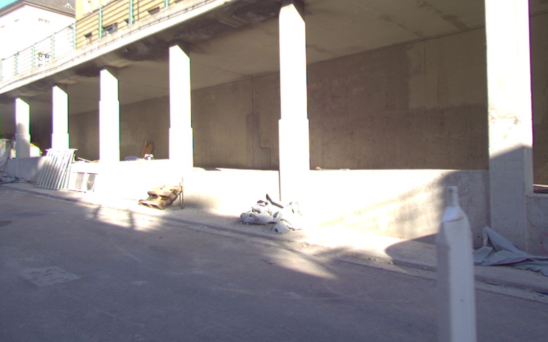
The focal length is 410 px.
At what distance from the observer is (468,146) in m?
10.2

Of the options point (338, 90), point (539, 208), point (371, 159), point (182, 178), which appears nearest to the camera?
point (539, 208)

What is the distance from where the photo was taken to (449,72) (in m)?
10.5

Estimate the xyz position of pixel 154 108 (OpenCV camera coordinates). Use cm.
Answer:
(-594, -309, 2090)

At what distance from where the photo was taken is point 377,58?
39.3 ft

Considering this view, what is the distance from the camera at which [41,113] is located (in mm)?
25888

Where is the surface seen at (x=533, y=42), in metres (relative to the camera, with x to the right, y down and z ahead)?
(6.14, -2.95, 9.06)

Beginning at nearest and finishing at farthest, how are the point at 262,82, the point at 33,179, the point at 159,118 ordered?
1. the point at 262,82
2. the point at 33,179
3. the point at 159,118

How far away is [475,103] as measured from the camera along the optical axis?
10032 millimetres

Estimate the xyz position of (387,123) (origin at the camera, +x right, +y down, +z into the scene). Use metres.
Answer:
(3.38, -1.37, 11.83)

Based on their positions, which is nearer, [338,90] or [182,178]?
[182,178]

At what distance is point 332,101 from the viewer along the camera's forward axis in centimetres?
1333

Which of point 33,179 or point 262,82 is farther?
point 33,179

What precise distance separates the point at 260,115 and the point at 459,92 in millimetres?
7606

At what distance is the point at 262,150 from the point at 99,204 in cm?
599

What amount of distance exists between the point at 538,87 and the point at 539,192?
203 inches

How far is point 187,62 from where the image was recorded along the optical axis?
11.2m

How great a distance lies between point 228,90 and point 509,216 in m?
13.2

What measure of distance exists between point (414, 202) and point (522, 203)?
61.0 inches

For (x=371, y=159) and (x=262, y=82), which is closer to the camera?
(x=371, y=159)

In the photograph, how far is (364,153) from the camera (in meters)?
12.5

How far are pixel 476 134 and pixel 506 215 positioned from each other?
537cm

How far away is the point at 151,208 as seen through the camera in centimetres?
1071
